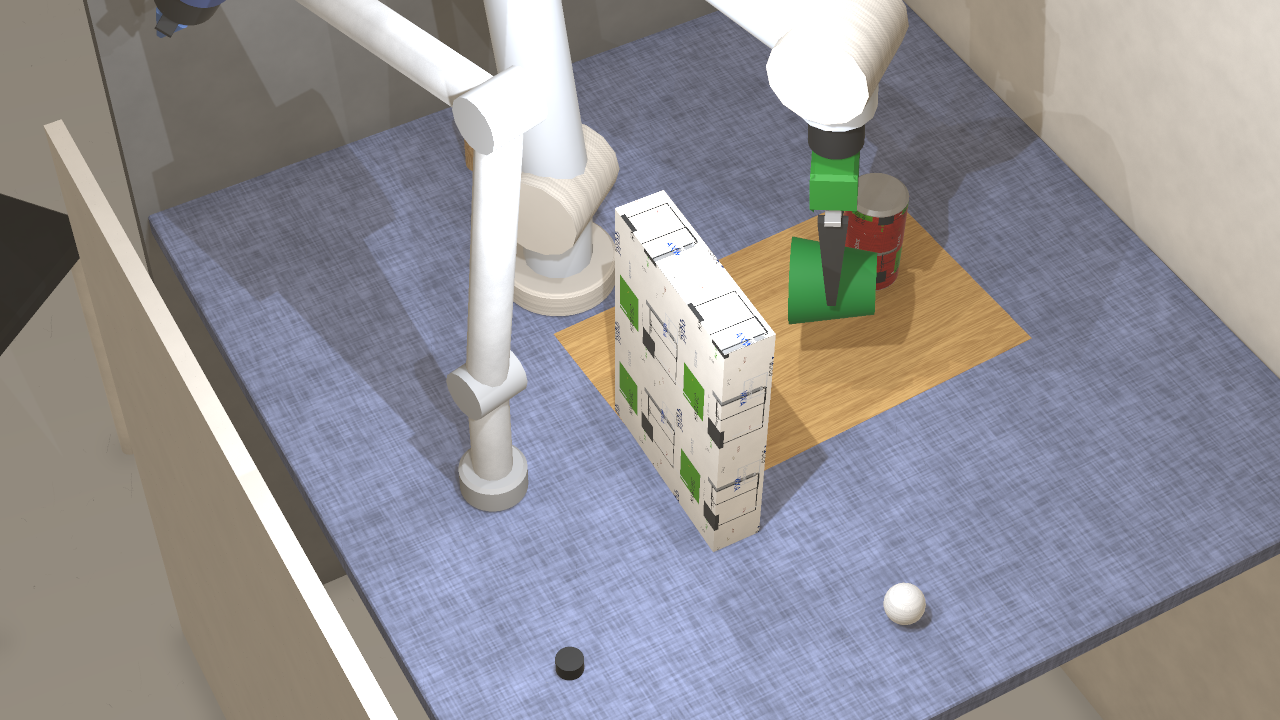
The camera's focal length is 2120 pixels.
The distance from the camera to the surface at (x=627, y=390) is 213 cm.
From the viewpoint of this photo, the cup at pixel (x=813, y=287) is 210 cm away.
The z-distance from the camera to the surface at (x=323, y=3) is 181 cm.
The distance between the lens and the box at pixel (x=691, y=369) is 194 cm.
